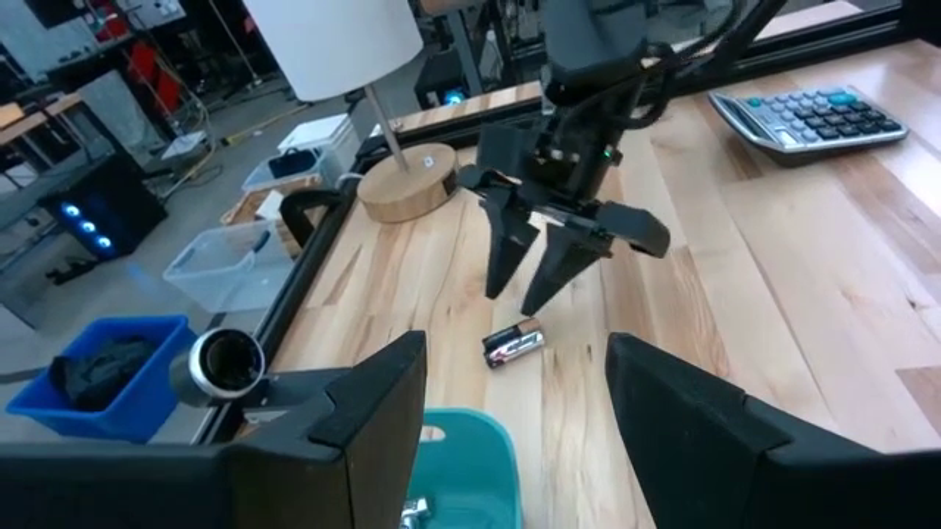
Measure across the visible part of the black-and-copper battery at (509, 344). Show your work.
True size ≈ 4.9 cm
Opposite edges: (485, 355), (541, 330)
Size in pixels = sqrt((541 - 485)^2 + (355 - 330)^2) = 61 px
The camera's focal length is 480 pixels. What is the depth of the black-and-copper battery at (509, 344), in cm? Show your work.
Distance from the camera = focal length * true size / size in pixels = 480 * 4.9 / 61 = 38.6 cm
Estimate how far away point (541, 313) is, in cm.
41.1
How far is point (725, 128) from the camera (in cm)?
53.7
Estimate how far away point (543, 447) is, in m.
0.320
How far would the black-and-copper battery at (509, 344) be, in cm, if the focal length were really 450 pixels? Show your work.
Distance from the camera = focal length * true size / size in pixels = 450 * 4.9 / 61 = 36.1 cm
